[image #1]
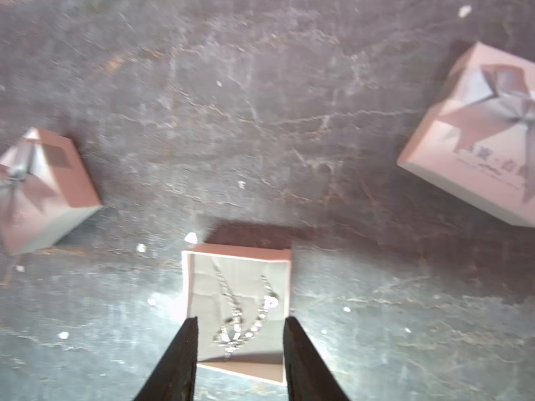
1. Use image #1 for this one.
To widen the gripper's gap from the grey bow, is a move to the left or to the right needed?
right
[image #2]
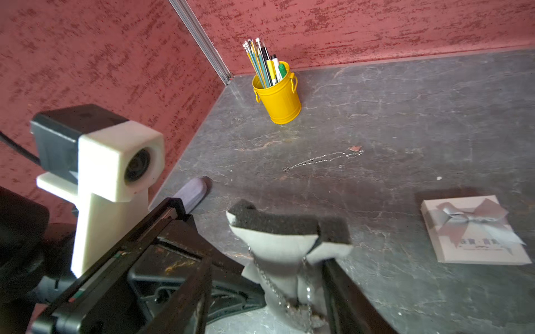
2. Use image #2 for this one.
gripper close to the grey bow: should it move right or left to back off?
left
